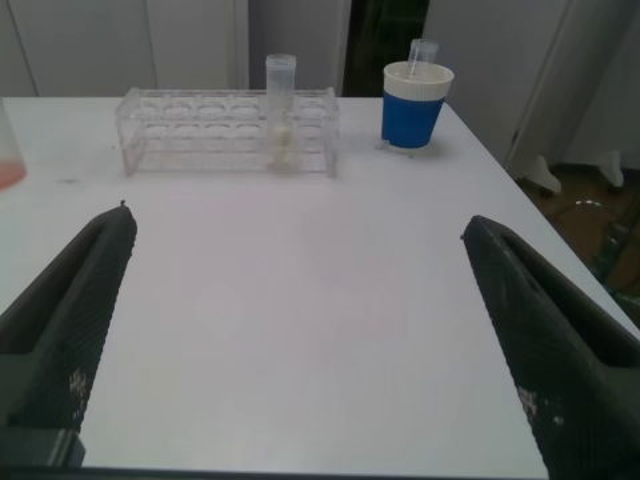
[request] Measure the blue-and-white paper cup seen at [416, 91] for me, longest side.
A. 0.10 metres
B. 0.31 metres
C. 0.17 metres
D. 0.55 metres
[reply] A. 0.10 metres
